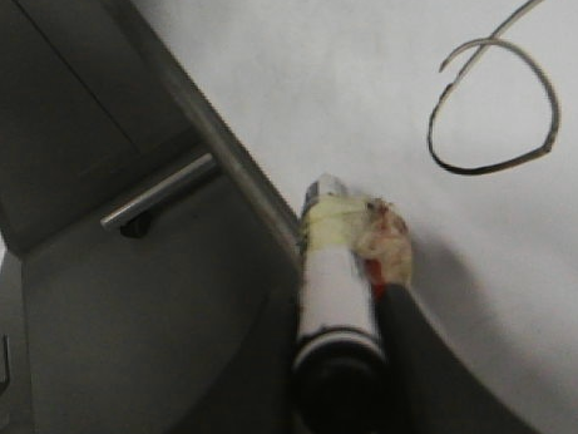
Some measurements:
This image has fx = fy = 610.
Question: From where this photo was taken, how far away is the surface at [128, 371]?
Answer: 1292 mm

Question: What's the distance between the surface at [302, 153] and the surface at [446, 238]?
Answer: 88 mm

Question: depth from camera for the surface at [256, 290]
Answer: 1267 mm

